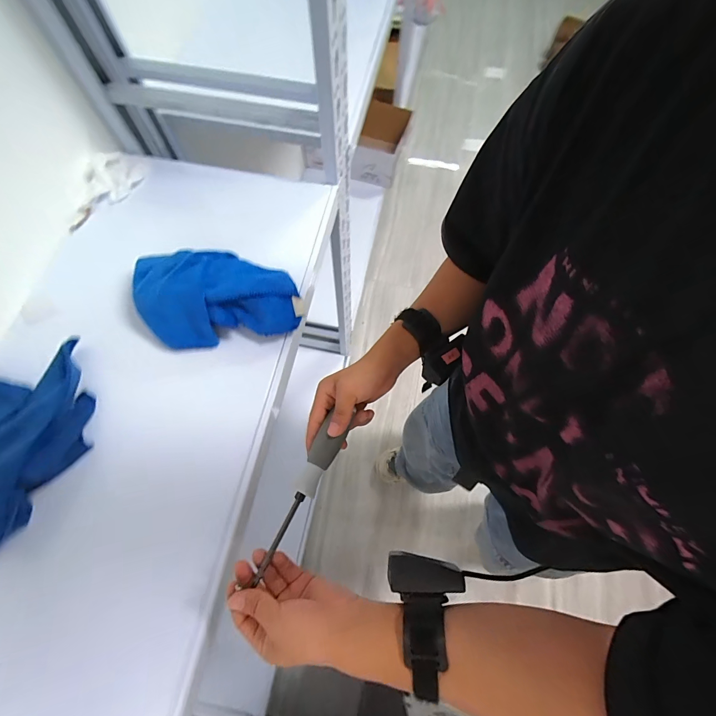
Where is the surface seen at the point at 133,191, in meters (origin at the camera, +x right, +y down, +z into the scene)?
(-0.382, -0.283, 0.584)

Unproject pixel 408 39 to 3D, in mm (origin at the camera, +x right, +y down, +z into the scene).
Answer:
(274, -1719, 1855)

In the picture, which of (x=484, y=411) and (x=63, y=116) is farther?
(x=63, y=116)

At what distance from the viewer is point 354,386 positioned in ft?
1.217

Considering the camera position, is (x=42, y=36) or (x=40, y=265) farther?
(x=40, y=265)

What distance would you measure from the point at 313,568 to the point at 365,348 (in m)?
0.845

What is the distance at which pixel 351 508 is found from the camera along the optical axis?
1.286 meters

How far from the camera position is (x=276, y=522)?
115.9 centimetres

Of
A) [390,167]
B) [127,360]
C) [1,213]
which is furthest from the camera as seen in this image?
[390,167]

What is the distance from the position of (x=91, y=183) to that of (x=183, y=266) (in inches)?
12.49

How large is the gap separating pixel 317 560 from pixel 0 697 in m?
0.936

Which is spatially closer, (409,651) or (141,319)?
(409,651)

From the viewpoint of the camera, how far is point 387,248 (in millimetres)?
1636

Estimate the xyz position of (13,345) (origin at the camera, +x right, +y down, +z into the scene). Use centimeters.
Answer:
(-47.8, -1.7, 47.7)

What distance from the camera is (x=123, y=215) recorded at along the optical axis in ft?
1.870

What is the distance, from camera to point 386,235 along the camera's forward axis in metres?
1.672

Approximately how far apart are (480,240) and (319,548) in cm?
119.3

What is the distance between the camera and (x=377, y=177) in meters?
1.580

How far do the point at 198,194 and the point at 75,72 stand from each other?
9.15 inches

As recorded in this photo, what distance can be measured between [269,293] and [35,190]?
2.075 feet

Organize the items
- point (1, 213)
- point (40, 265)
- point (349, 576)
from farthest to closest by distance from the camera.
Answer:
1. point (349, 576)
2. point (40, 265)
3. point (1, 213)

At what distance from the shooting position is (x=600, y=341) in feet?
0.755

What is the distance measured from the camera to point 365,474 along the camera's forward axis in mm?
1325
